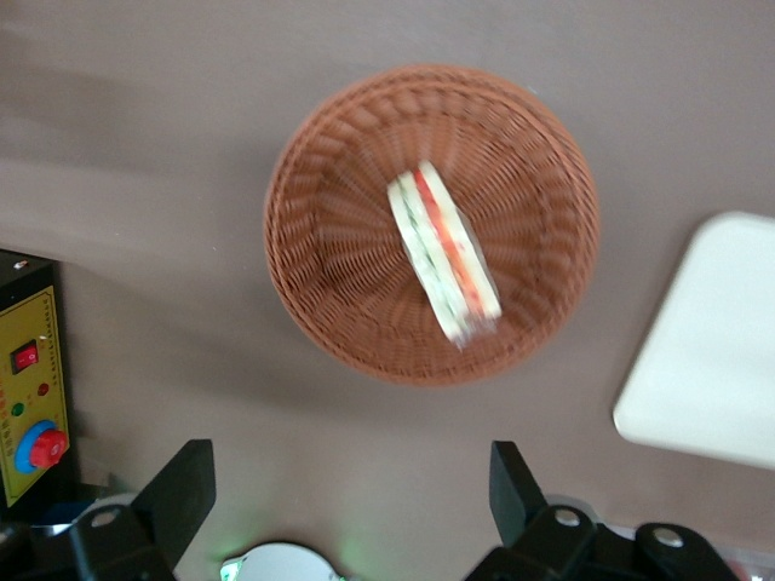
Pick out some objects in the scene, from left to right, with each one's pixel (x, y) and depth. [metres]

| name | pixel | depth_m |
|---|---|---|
| yellow black control box | [36, 462] | 0.516 |
| brown wicker basket | [338, 263] | 0.474 |
| wrapped sandwich | [445, 254] | 0.371 |
| white plastic tray | [701, 381] | 0.509 |

